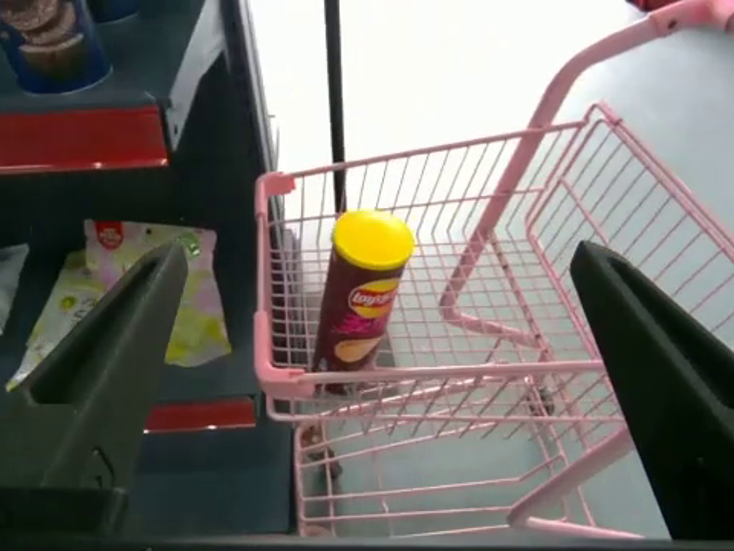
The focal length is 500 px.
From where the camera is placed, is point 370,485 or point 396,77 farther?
point 396,77

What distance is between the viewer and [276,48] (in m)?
2.551

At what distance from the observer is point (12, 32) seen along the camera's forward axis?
0.308 meters

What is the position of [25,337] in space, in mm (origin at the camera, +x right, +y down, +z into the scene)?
(-504, 91, 702)

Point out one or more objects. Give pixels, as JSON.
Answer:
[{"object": "cart", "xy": [464, 368]}]

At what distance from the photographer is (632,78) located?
8.664 feet

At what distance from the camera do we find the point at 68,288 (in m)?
0.735

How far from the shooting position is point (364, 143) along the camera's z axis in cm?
218.9

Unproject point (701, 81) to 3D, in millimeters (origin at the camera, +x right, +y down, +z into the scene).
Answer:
(1703, -991, 2650)

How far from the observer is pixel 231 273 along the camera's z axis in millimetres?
781

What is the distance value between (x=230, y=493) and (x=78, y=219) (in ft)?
1.905

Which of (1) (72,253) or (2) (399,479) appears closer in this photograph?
(1) (72,253)

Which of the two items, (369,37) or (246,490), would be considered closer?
(246,490)

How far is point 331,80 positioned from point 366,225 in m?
0.498

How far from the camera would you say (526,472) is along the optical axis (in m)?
1.137

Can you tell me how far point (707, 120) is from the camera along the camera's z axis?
7.912 feet

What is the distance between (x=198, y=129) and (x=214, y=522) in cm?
71.3

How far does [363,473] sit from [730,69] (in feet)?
9.694
